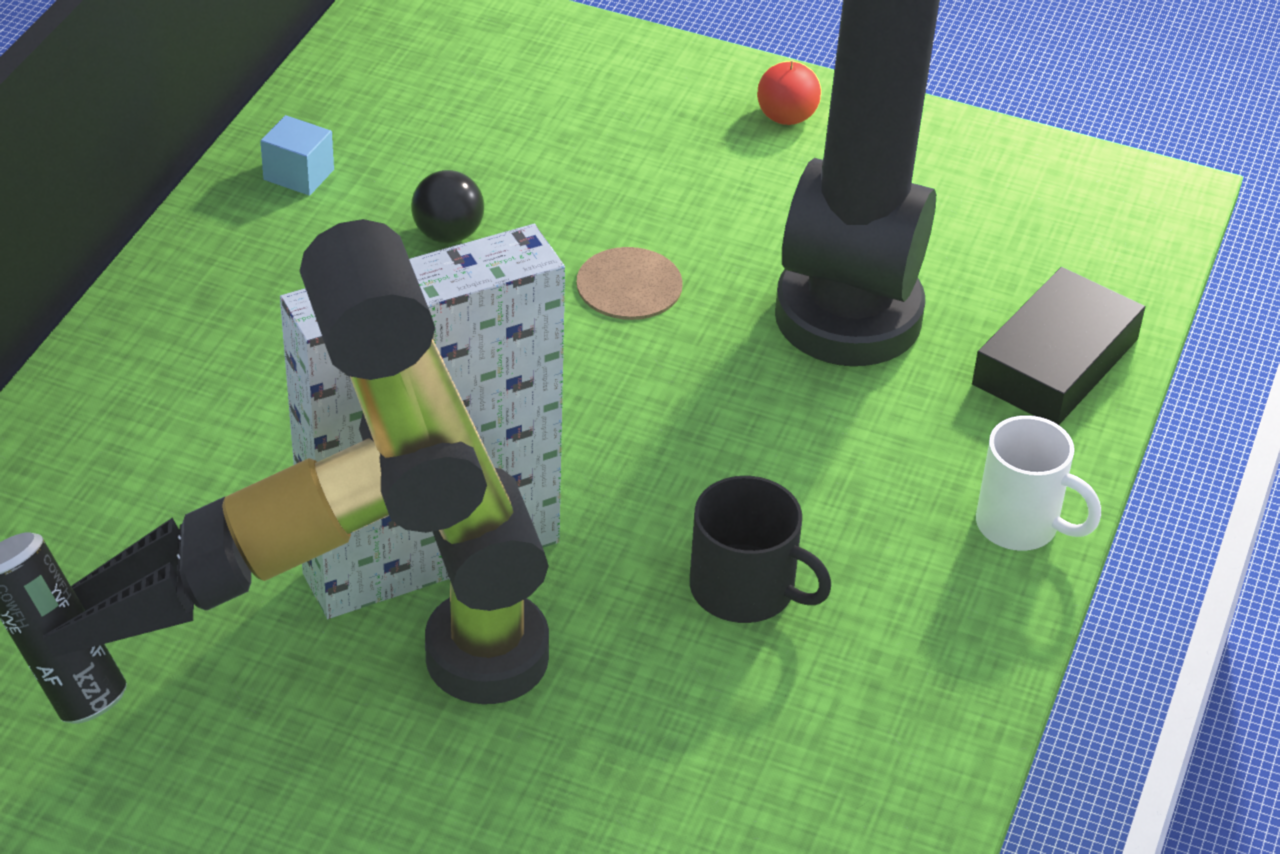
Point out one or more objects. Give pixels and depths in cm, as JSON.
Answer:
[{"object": "block", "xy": [297, 155], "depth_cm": 234.4}, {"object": "mug", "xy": [1030, 485], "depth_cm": 202.7}]

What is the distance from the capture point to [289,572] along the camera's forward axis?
2033 millimetres

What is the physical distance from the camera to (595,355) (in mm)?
2229

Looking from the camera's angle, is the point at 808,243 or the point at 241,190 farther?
the point at 241,190

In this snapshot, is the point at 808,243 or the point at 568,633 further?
the point at 808,243

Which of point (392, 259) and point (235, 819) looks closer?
point (392, 259)

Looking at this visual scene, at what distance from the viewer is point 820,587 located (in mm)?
1977

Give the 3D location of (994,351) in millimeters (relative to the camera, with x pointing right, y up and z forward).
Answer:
(305, 65, 2191)

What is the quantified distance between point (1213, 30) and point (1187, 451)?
895 mm

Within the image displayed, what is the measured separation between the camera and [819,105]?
2.501 m

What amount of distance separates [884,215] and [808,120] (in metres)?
0.357

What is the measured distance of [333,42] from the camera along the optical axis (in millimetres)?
2546

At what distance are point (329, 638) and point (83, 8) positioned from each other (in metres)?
0.586

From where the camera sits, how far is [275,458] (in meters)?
2.124

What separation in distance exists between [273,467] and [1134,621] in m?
1.165

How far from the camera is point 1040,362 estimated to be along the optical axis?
218.3 cm

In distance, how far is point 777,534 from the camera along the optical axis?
2.043m

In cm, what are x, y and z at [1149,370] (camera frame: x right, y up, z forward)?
(44.8, 5.0, 224.1)
